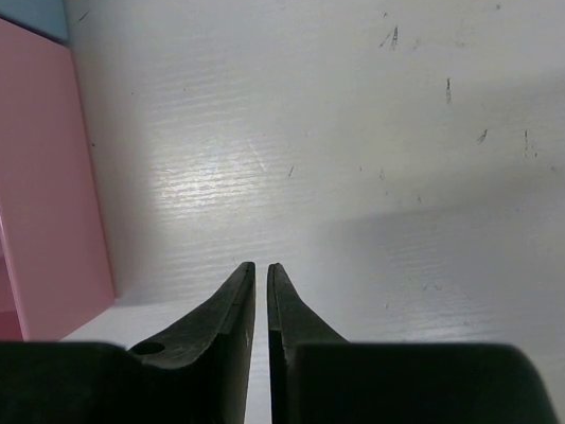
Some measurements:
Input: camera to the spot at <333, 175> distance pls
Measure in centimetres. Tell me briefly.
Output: The depth is 22 cm.
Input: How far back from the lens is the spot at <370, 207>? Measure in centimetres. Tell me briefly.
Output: I'd say 22 cm.
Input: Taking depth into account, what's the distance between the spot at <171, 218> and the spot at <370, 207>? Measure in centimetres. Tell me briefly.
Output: Around 11 cm, point to point.
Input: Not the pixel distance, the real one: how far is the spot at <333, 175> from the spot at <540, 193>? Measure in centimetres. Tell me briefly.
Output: Straight line: 10 cm.
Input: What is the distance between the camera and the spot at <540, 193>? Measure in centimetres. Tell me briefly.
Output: It's 20 cm away.
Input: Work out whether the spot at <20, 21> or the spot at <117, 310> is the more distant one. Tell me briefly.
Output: Probably the spot at <117, 310>.
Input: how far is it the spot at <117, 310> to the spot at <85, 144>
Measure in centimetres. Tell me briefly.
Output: Roughly 10 cm in a straight line.
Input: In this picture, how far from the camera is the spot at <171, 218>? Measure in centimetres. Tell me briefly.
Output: The camera is 23 cm from the spot at <171, 218>.
